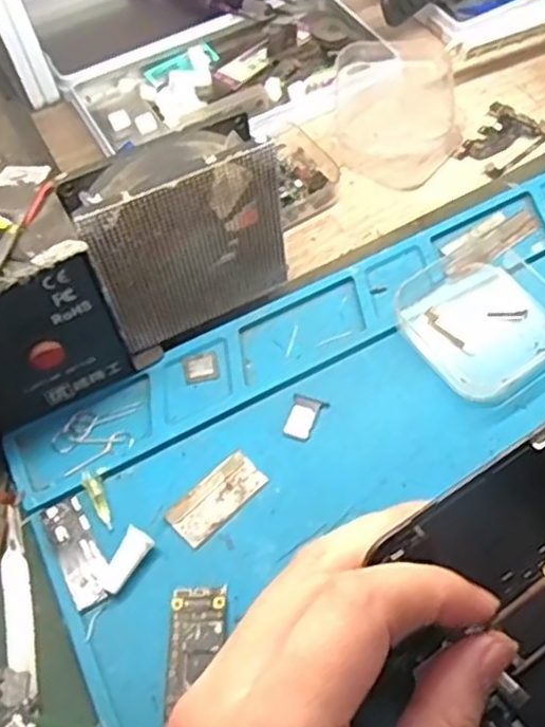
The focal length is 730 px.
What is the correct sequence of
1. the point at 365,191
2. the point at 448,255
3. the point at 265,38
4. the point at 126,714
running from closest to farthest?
the point at 126,714, the point at 448,255, the point at 365,191, the point at 265,38

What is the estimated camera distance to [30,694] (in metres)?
0.252

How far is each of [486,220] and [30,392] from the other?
0.222 m

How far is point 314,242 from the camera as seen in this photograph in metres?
0.360

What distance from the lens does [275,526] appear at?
0.905 feet

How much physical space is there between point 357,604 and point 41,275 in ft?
0.503

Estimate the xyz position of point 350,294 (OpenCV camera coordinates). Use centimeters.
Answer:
(3.6, -3.2, 33.1)

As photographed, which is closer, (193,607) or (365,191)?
(193,607)

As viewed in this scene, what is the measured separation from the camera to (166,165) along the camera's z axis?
266 millimetres

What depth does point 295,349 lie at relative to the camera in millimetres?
319

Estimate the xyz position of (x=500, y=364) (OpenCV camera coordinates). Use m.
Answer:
(0.096, 0.000, 0.304)

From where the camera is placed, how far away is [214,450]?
294 mm

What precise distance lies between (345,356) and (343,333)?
0.52 inches

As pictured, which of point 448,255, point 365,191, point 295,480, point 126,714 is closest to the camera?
point 126,714

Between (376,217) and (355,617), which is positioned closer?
(355,617)

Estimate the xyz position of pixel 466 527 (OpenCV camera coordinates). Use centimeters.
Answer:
(6.9, 5.8, 25.8)

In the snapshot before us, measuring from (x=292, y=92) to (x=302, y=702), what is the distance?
0.335m

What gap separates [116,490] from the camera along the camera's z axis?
0.289m

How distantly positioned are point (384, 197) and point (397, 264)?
5.4cm

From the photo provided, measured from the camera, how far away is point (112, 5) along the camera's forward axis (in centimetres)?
49.5

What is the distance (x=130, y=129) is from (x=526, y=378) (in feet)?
0.838

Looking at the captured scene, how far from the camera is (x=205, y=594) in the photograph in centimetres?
26.4

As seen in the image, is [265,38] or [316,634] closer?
[316,634]
